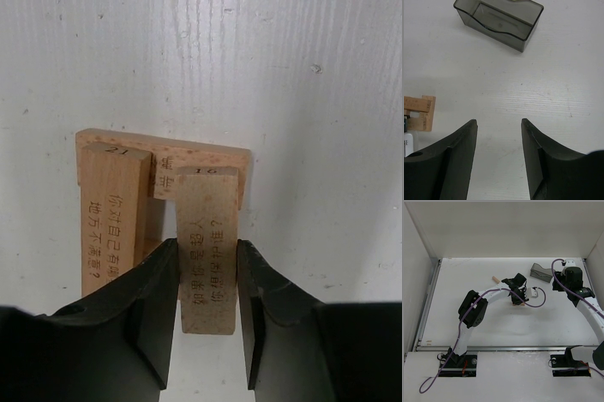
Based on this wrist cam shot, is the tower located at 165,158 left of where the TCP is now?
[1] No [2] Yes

[2] Yes

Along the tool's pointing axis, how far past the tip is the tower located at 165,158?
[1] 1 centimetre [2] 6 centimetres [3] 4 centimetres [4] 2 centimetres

[4] 2 centimetres

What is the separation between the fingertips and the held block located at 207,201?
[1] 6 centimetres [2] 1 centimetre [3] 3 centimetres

[3] 3 centimetres

